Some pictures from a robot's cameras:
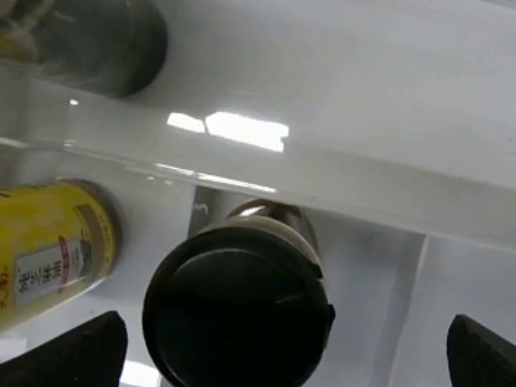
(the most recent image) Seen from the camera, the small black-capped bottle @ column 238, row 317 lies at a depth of 12.2 cm.
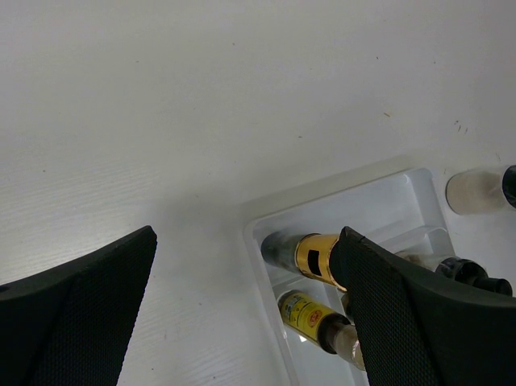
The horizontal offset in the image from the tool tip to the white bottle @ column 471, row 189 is 30.9 cm to the right.
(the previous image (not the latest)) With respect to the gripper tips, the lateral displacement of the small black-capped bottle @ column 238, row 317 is 0.8 cm to the left.
